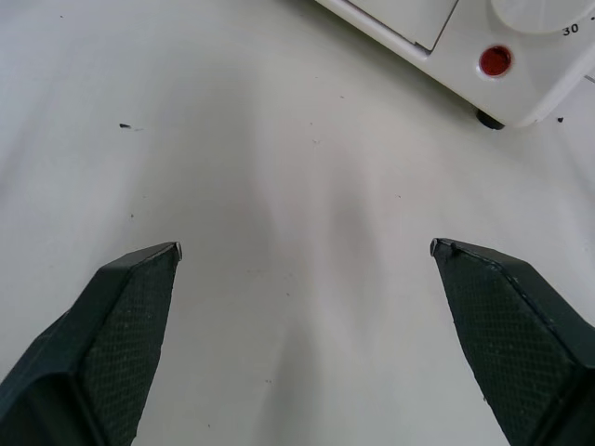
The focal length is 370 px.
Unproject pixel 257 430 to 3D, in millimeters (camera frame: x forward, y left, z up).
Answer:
(114, 11, -65)

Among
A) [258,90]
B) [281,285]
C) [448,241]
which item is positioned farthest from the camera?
[258,90]

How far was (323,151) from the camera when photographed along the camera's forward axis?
7.26 inches

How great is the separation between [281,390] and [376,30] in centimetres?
18.3

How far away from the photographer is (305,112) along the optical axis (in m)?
0.196

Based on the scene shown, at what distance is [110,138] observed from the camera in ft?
0.528

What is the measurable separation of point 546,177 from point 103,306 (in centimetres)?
23.1

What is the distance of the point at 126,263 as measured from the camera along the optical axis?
0.077 meters

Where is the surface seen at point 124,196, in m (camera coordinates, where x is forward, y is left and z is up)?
(0.148, 0.068, 0.011)

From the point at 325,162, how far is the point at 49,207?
4.72 inches

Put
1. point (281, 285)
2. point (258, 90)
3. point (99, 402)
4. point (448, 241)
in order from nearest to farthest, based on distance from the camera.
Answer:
point (99, 402) → point (448, 241) → point (281, 285) → point (258, 90)

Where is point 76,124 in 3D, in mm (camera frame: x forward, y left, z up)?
(162, 96, 44)

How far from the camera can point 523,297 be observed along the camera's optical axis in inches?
2.62

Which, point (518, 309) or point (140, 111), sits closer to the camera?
point (518, 309)

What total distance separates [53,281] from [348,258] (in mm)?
110

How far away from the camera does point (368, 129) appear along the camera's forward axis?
7.82 inches

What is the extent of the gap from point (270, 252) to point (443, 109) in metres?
0.145

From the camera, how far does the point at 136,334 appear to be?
0.073m

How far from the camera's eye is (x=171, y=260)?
9.4cm

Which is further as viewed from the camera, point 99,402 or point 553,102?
point 553,102

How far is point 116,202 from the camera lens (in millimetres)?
146
